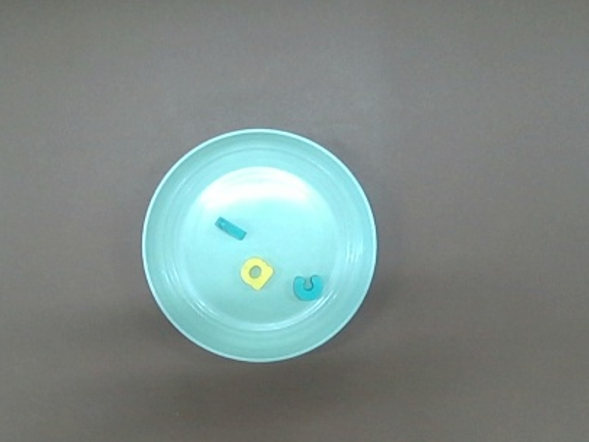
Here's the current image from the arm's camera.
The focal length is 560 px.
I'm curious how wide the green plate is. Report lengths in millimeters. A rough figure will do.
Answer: 197
